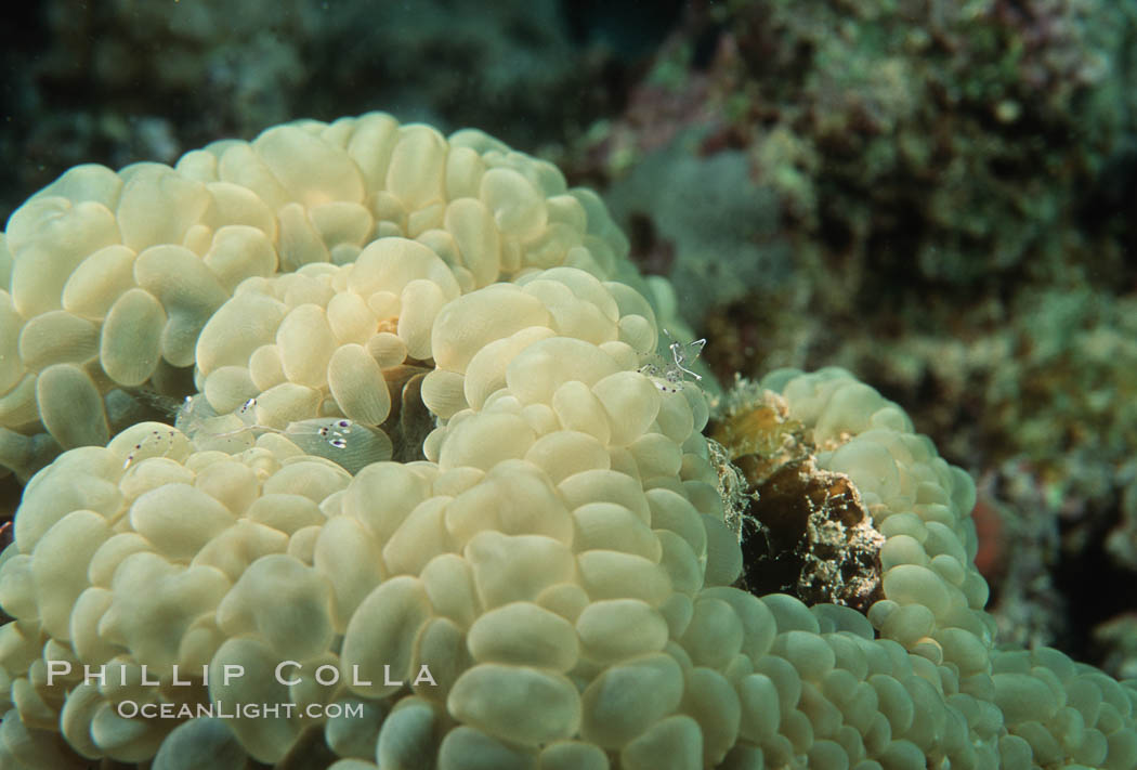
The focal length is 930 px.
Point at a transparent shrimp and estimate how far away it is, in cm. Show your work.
Position in the image: (246, 434)
Edges: (139, 442), (391, 446)
Size in pixels = √((391 - 139)² + (446 - 442)²) = 252 px
True size ≈ 2.7 cm
Depth = focal length × true size / size in pixels = 930 × 2.7 / 252 = 10.0 cm
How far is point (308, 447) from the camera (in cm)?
9.9
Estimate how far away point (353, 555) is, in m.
0.080
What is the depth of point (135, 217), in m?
0.109
